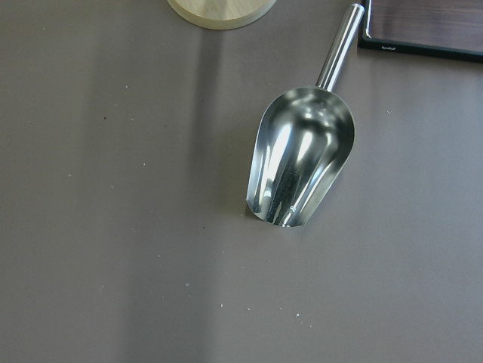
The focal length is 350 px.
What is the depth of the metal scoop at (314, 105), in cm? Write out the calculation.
Actual span ≈ 21.0 cm
Opposite edges: (279, 225), (334, 38)
Span in pixels = √((334 − 279)² + (225 − 38)²) = 195 px
Distance from the camera = focal length × actual span ÷ span in pixels = 350 × 21.0 ÷ 195 = 37.7 cm
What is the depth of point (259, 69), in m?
0.411
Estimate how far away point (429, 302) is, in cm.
37.6
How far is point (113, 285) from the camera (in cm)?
37.5
